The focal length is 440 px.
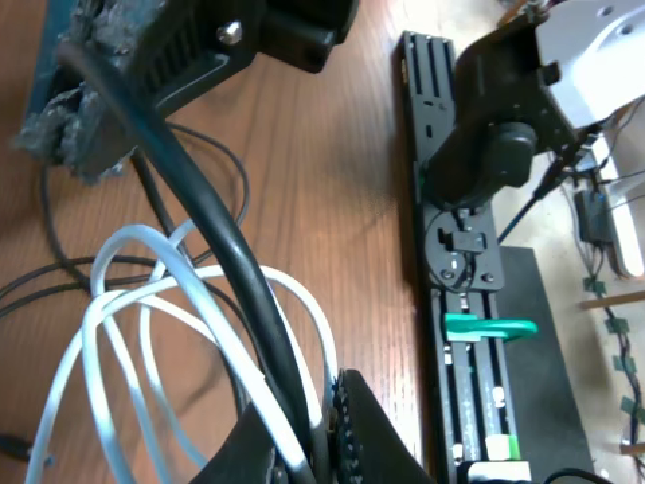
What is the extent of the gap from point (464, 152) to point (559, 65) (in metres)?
0.094

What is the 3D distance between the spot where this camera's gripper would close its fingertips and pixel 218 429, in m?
0.235

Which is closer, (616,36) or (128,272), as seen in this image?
(616,36)

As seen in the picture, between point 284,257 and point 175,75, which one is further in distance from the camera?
point 284,257

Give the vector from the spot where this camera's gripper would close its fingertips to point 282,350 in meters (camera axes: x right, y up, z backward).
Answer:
(-0.006, 0.014, 0.017)

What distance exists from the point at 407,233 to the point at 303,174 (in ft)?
0.363

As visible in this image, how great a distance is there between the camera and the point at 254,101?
1.394 ft

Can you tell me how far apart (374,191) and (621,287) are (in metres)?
1.471

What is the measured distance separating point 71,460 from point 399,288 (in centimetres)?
26.7

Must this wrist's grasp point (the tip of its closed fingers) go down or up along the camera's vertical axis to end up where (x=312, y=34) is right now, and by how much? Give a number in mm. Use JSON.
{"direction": "up", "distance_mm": 107}

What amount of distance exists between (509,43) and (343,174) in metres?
0.179

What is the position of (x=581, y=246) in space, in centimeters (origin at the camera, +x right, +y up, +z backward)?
(90.5, -1.6, -152.4)

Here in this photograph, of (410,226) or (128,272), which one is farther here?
(410,226)

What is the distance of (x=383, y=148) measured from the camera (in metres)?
0.438

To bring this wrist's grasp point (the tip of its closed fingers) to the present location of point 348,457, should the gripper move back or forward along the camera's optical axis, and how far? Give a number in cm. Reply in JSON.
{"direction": "back", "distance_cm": 2.9}

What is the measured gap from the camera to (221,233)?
77 millimetres

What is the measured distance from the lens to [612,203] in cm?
162.5

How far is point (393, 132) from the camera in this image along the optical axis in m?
0.451

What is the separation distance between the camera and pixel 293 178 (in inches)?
15.68

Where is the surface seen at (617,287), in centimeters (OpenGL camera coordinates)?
(101.0, -15.4, -148.9)

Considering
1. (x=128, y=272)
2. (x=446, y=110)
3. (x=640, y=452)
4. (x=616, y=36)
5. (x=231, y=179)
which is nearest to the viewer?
(x=616, y=36)

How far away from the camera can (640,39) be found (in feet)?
0.747

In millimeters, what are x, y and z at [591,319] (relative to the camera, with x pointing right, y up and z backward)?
(873, -250, -1410)

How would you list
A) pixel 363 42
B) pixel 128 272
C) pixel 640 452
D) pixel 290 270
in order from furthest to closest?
pixel 640 452 > pixel 363 42 > pixel 290 270 > pixel 128 272

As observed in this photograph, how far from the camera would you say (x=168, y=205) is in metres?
0.359

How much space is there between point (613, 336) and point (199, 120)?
151.1cm

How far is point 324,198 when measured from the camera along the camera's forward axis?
1.302 feet
